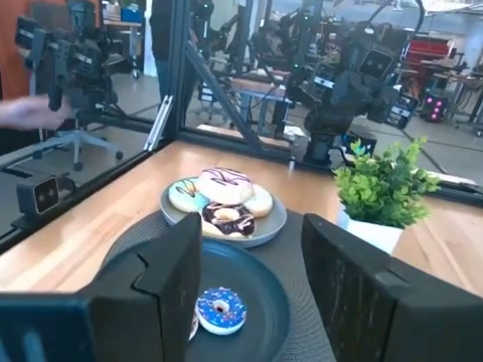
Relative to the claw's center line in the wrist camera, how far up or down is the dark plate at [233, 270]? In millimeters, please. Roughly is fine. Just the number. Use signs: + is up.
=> -175
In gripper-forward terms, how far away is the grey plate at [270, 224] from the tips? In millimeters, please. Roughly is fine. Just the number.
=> 339
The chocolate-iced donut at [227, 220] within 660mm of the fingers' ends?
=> yes
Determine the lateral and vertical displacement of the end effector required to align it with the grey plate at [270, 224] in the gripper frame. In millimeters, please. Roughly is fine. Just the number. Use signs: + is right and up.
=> (67, -176)
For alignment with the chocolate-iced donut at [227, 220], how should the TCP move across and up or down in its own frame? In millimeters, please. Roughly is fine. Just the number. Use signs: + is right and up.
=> (3, -150)
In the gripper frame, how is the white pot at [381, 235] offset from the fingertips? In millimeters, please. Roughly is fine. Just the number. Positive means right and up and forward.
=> (196, -152, 264)
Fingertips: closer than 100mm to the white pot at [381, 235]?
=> no
